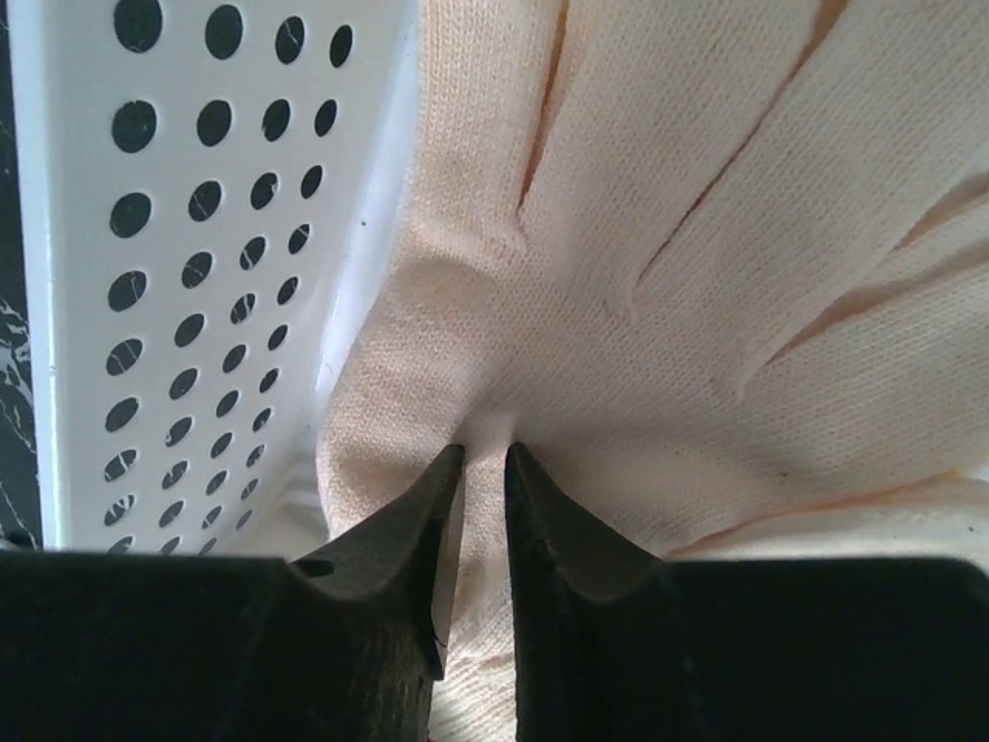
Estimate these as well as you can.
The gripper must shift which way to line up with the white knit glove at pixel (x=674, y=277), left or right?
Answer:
Right
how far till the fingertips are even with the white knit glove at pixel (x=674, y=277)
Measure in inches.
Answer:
0.2 inches
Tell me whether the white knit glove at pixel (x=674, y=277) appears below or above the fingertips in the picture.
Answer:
Above
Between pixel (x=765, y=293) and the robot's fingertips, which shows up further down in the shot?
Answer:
The robot's fingertips
